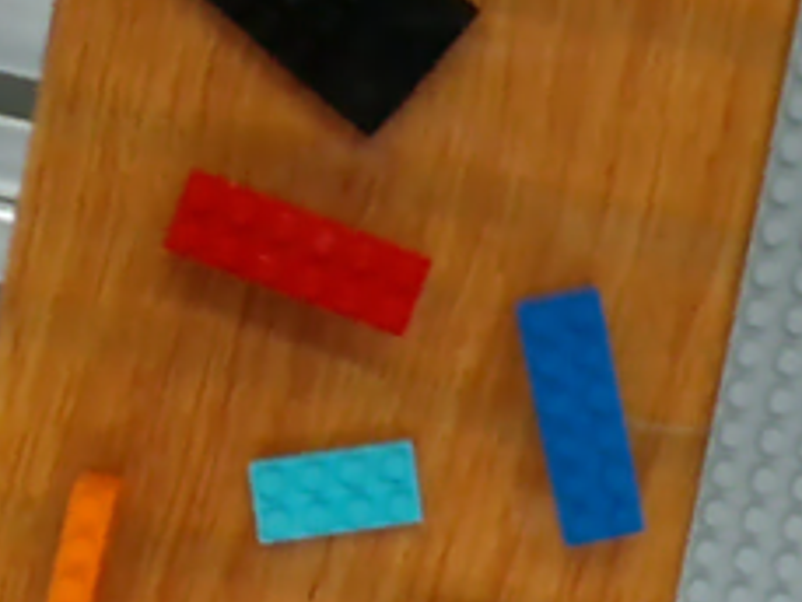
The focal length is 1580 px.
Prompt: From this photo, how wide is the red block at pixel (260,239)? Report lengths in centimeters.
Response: 1.6 cm wide.

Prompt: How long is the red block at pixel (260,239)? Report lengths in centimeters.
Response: Somewhere around 4.7 cm.

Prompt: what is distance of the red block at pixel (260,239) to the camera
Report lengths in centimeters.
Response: That's 29.2 cm.

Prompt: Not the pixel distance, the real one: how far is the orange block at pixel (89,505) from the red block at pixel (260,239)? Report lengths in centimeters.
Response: roughly 6.0 cm

